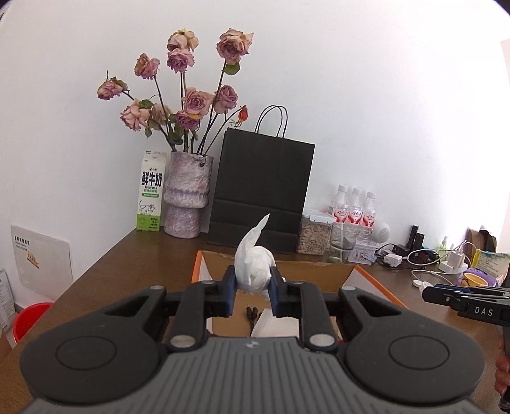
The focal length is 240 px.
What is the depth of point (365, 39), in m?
0.673
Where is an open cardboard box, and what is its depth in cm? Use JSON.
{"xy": [319, 274], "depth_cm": 46.3}
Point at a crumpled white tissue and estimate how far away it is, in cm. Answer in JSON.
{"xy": [253, 267], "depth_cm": 11.9}
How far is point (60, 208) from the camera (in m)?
0.696
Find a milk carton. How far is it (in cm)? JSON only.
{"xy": [150, 194], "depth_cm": 63.7}
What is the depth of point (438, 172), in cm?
81.9
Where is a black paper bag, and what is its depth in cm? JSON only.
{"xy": [260, 194], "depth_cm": 65.3}
